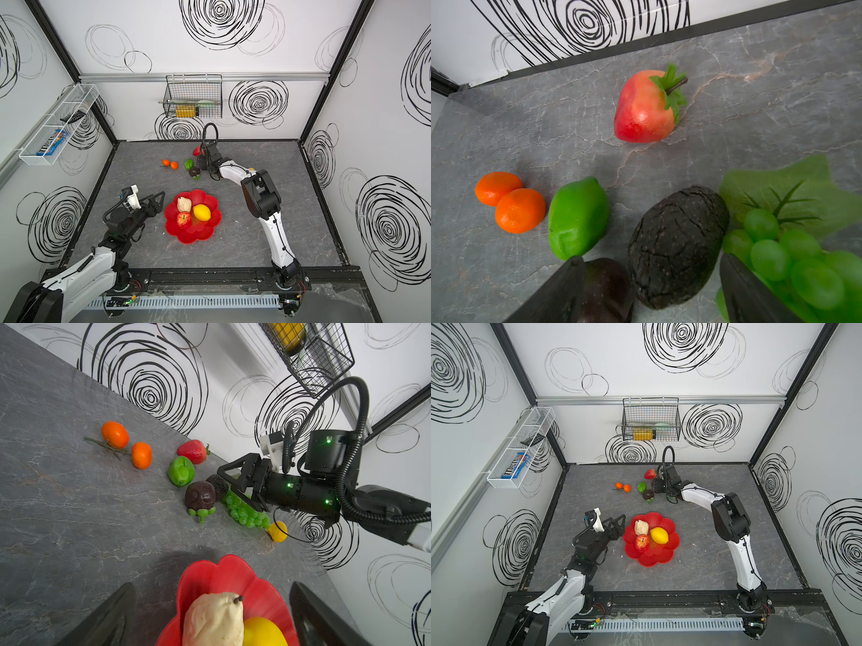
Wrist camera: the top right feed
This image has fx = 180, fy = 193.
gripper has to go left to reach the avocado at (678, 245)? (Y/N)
N
